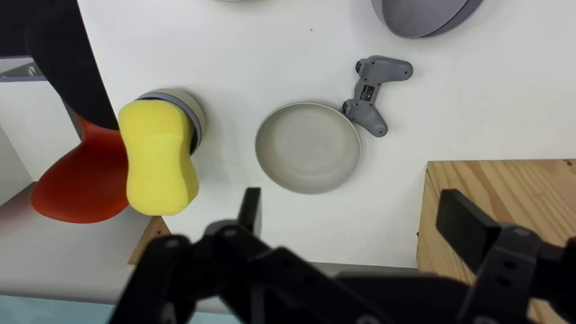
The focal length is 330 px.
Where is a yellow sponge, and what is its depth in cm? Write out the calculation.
Position in the image: (158, 158)
Edges: (153, 100), (165, 215)
Span in the image = sqrt((165 - 153)^2 + (215 - 100)^2) = 116 px
Physical span ≈ 22.6 cm
Depth = focal length * physical span / span in the image = 330 * 22.6 / 116 = 64.3 cm
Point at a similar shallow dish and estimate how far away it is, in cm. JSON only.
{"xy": [308, 148], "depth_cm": 73.9}
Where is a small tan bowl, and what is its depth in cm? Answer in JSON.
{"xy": [194, 105], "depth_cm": 67.3}
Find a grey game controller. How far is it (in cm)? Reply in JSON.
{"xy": [366, 92], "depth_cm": 62.9}
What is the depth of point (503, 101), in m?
0.632
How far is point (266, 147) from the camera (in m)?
0.732
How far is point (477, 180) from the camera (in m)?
0.653
